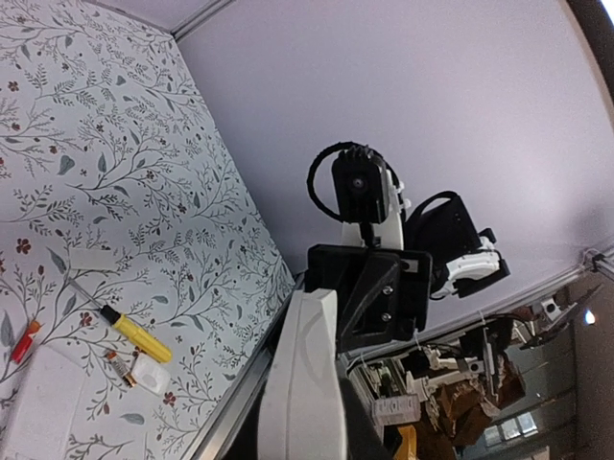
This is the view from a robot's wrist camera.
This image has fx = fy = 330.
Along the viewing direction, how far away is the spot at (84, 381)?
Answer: 24 cm
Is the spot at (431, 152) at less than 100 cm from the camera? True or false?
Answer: true
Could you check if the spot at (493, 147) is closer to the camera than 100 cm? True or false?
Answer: true
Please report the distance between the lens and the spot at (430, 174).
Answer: 70 cm
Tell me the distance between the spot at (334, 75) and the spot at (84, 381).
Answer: 73 cm
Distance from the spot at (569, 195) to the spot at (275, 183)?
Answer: 74 cm
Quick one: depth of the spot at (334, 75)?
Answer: 70 cm
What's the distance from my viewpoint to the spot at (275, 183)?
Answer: 79 cm
